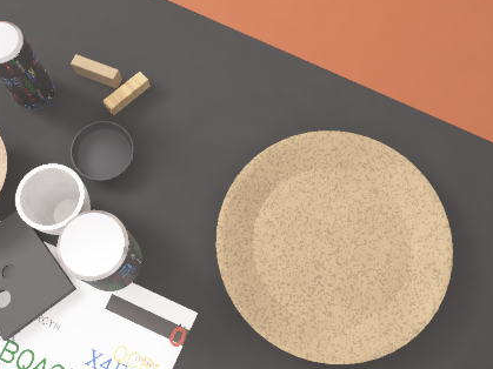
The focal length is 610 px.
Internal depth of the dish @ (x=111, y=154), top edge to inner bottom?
1.5 centimeters

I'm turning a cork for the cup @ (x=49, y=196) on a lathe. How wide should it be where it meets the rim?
6.5 centimeters

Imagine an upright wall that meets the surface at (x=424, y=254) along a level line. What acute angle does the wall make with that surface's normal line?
26 deg

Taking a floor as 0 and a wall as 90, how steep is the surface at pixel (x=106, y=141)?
0 deg

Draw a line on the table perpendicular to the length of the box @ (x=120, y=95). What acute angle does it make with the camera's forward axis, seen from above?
43 deg

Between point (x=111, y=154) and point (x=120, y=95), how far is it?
7.6 centimeters

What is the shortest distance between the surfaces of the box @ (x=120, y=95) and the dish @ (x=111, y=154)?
1.6 centimeters

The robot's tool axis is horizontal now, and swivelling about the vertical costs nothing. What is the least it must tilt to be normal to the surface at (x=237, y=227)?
64 deg

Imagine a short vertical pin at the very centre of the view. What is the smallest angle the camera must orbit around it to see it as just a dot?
16 deg

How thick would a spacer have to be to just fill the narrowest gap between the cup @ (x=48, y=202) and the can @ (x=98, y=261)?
0.5 centimeters

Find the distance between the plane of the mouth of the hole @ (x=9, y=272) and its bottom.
0.4 centimeters

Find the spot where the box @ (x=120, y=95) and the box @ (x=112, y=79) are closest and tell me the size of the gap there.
0.9 centimeters

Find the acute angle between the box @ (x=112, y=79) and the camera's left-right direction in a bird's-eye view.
21 deg

